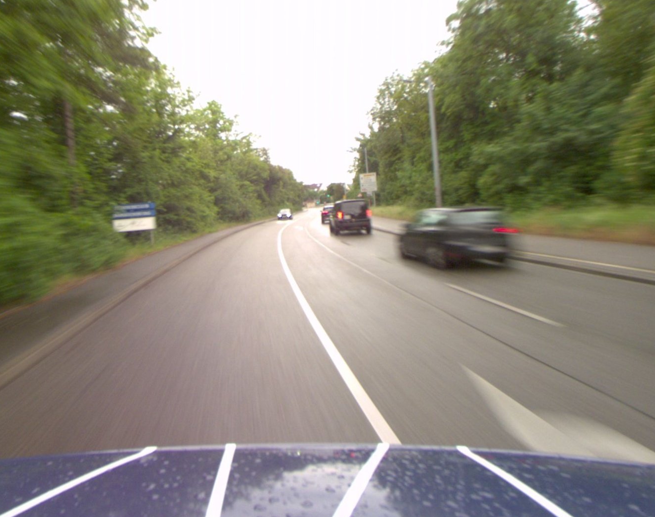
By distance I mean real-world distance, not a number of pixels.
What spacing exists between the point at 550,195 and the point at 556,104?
6.73 meters

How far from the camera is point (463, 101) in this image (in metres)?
30.5

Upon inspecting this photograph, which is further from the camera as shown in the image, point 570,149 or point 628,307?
point 570,149

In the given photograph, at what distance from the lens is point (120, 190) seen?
1951cm

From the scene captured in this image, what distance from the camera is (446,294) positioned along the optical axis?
9.46 meters

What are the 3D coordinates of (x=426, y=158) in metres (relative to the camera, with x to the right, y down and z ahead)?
(9.24, -10.10, 47.60)

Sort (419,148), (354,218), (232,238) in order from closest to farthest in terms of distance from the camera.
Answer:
1. (354,218)
2. (232,238)
3. (419,148)

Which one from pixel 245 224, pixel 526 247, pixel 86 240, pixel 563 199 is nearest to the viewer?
pixel 526 247

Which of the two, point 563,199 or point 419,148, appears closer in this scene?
point 563,199

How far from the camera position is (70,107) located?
7324mm

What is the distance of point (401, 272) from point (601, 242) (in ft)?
20.4

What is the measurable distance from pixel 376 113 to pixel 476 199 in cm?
3296

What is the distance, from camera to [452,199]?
31.2m

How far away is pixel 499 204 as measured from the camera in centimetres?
2501

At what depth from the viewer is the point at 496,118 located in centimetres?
3410

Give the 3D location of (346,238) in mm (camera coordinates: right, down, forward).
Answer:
(687, -1061, 24275)

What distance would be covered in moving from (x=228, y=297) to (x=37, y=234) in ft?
12.3

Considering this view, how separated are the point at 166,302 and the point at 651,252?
11.7 m

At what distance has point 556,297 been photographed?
29.6 ft

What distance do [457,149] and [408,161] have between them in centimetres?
1783

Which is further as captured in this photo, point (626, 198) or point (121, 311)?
point (626, 198)

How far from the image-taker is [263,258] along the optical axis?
16021 mm

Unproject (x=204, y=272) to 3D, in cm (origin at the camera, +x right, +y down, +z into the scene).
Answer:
(-345, 41, 1208)
